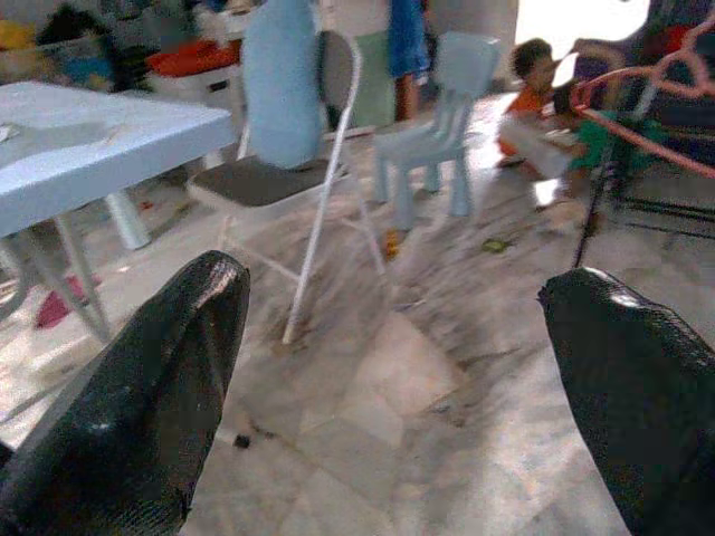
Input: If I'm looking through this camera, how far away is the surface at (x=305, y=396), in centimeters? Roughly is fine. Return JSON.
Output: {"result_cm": 108}
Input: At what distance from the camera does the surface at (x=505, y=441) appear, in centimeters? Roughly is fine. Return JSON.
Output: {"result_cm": 95}
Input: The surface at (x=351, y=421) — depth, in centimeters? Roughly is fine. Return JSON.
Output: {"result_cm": 101}
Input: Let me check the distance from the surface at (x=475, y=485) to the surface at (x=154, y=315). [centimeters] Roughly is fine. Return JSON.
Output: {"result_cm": 95}
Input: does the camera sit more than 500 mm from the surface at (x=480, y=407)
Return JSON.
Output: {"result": true}
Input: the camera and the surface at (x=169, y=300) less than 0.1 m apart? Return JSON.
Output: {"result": true}
